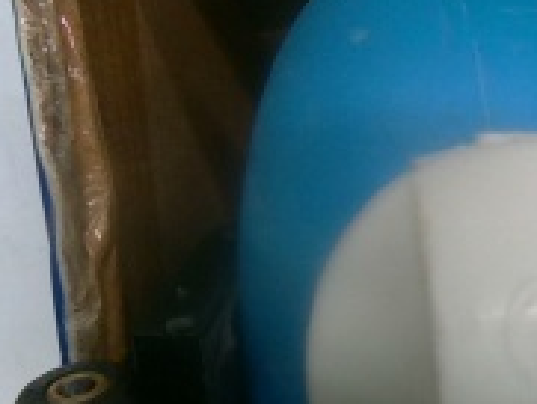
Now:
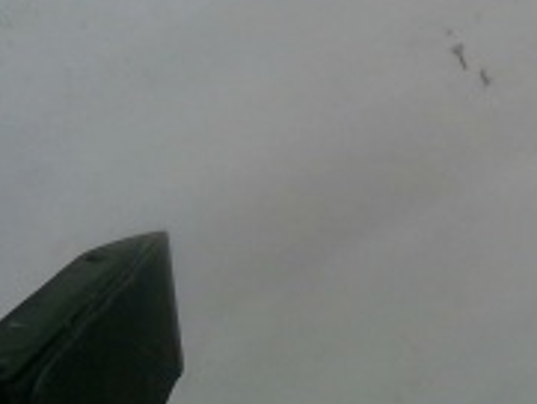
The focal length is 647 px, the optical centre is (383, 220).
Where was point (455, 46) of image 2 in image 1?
out of view
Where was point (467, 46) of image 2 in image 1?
out of view
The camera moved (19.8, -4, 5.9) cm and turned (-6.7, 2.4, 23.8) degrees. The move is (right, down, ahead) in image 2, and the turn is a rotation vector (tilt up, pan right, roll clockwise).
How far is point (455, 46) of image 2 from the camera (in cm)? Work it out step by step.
Same point in image 1: out of view, so can't triangulate
Depth by eye: about 19.0 cm
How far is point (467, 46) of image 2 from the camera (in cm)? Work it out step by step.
Same point in image 1: out of view, so can't triangulate
Depth by eye: about 19.1 cm
